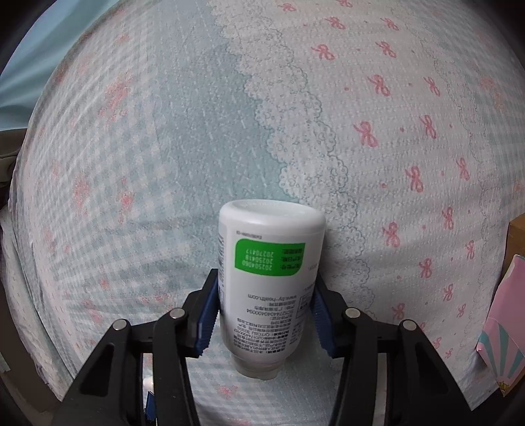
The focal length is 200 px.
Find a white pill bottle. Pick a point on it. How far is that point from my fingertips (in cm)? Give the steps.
Where the fingertips would meet: at (264, 279), depth ≈ 12.9 cm
White pill bottle: at (270, 243), depth ≈ 7.2 cm
Forward = object depth - fingertip depth = 7.2 - 12.9 = -5.7 cm
Right of the fingertips ≈ 0.2 cm
Down from the fingertips ≈ -3.0 cm
Straight-line distance = sqrt(forward^2 + right^2 + down^2) = sqrt((-5.7)^2 + 0.2^2 + (-3.0)^2) = 6.4 cm
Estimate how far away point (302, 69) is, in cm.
9.4
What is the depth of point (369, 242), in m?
0.107
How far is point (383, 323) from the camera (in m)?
0.068
